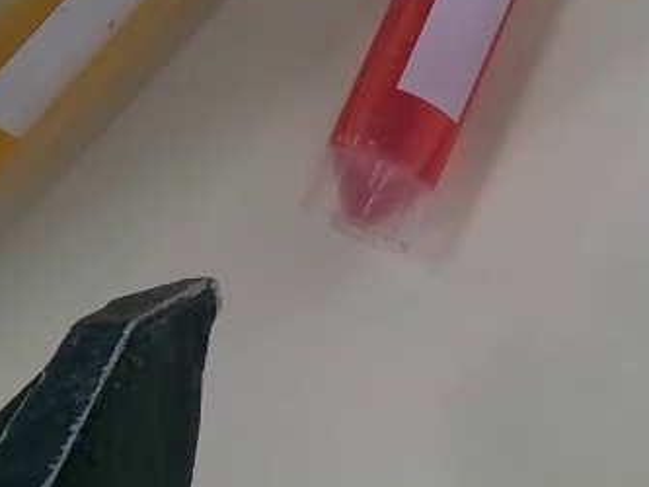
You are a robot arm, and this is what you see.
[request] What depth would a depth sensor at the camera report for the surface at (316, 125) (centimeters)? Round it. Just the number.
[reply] 20
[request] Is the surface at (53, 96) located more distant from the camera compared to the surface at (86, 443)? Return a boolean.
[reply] True
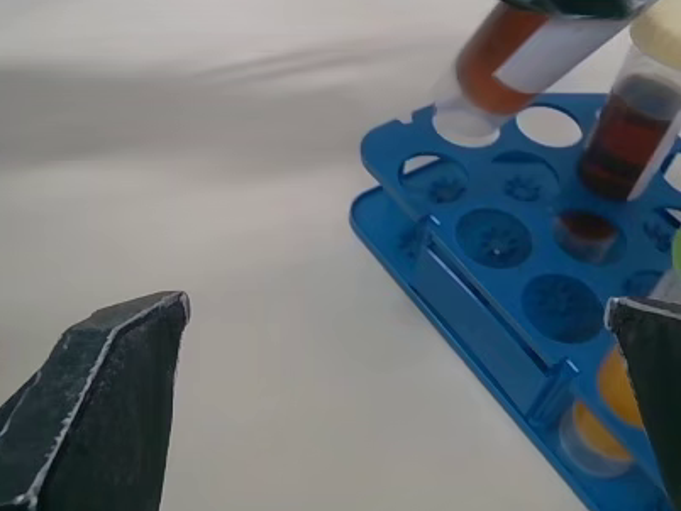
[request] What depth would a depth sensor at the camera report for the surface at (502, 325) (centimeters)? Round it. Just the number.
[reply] 23
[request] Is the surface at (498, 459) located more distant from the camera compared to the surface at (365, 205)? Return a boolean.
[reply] False
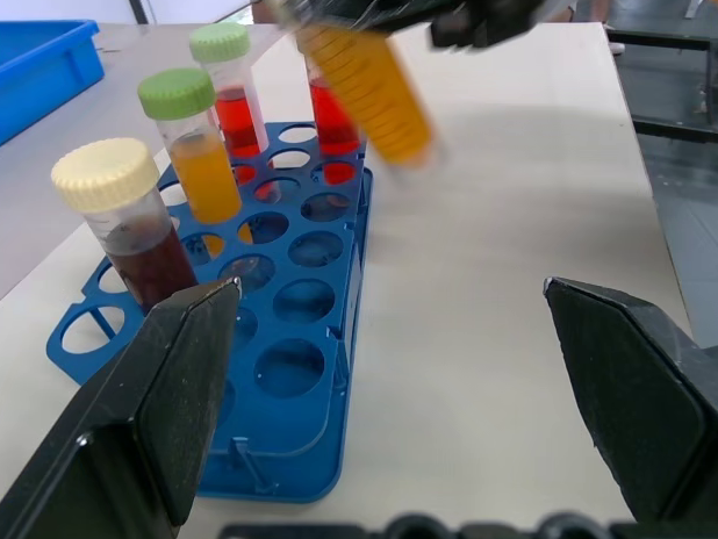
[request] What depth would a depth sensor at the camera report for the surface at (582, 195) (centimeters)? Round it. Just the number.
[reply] 31
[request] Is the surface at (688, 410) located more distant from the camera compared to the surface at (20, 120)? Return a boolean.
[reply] False
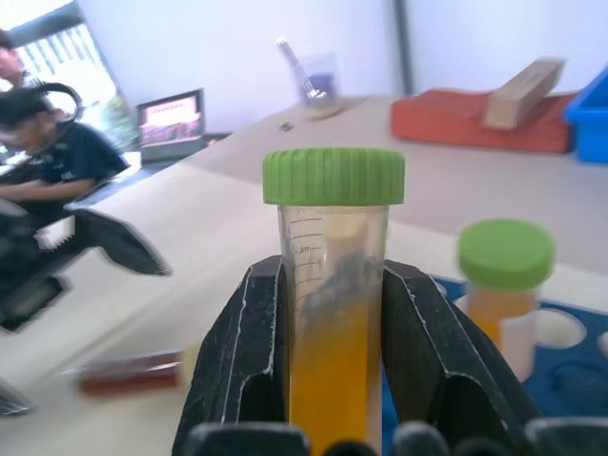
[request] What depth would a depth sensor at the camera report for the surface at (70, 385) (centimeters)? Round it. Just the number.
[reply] 29
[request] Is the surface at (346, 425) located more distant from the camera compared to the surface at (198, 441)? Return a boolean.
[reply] True
